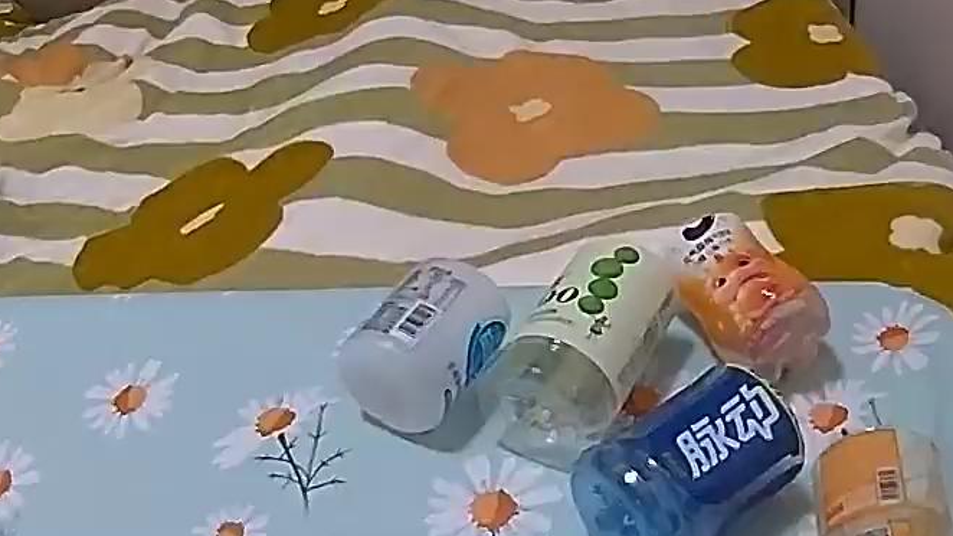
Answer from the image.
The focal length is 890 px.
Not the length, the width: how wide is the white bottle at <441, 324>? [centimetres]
6 centimetres
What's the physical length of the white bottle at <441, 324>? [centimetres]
9 centimetres
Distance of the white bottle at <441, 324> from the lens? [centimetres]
42 centimetres
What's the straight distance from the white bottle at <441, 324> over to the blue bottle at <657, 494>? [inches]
6 inches
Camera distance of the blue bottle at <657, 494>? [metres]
0.34 metres
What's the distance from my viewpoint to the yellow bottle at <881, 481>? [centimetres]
34 centimetres
